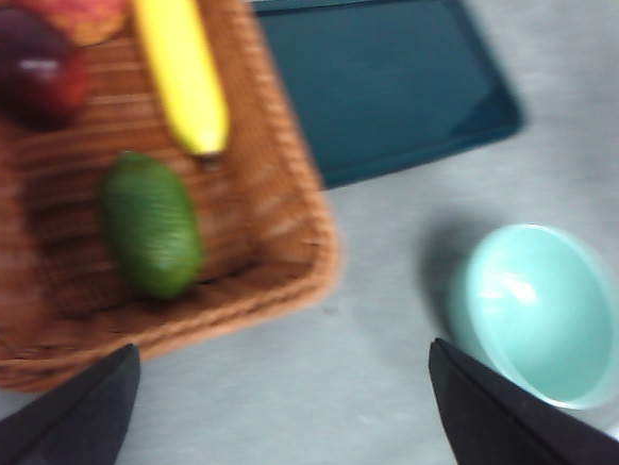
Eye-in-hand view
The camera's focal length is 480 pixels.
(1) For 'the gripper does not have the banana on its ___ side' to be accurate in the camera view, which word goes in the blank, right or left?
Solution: Right.
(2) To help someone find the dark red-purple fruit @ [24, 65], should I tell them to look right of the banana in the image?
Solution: No.
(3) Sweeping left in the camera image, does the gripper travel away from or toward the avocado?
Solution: Toward.
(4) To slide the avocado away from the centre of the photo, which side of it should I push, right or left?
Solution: Right.
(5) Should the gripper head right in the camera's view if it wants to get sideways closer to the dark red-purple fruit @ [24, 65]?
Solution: No.
